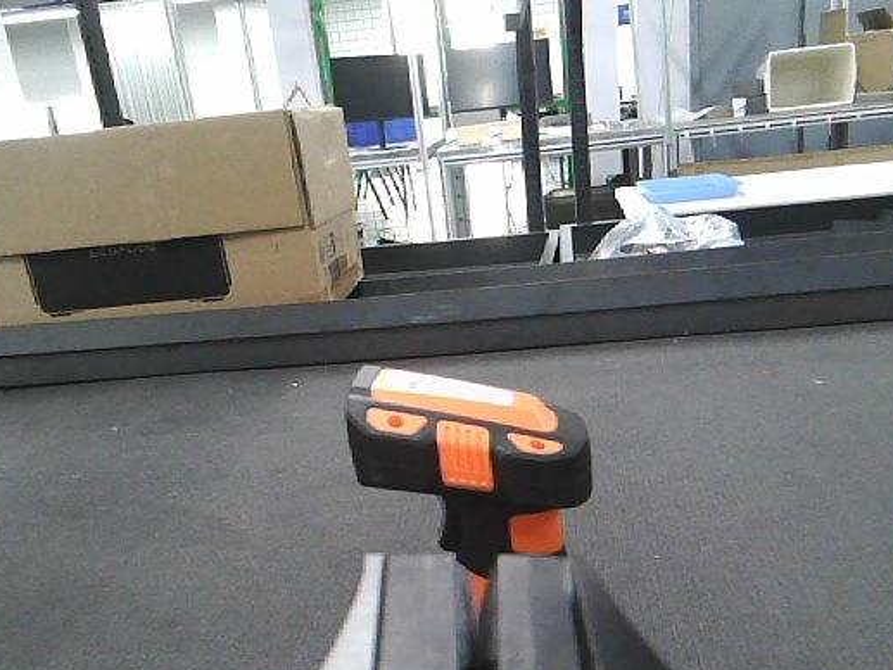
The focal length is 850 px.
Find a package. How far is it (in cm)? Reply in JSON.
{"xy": [227, 211], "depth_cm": 101.8}
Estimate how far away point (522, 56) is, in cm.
190.4
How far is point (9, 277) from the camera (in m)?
1.06
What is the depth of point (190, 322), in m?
1.03
